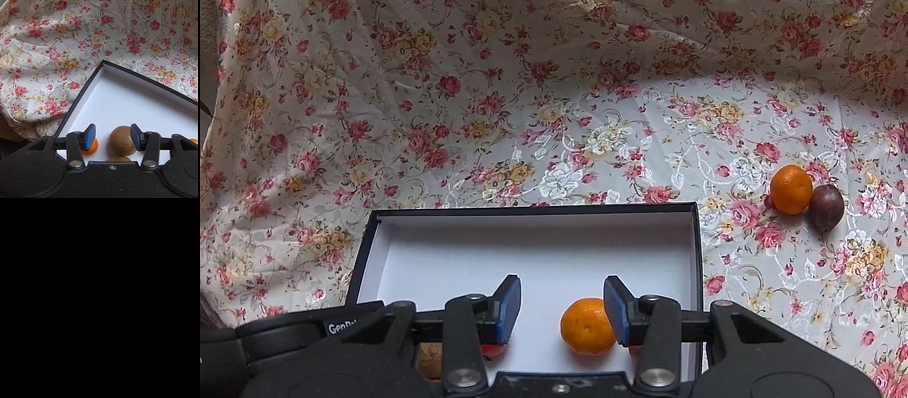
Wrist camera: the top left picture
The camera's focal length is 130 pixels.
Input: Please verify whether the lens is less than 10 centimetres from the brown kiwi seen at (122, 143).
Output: Nope
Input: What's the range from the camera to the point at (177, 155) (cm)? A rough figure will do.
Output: 6
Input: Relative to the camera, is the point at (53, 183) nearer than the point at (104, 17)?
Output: Yep
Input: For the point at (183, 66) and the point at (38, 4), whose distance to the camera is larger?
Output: point at (183, 66)
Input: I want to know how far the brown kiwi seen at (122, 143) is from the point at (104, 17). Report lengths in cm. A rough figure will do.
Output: 26
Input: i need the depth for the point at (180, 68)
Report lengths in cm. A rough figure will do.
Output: 27
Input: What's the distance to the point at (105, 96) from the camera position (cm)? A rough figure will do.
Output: 26
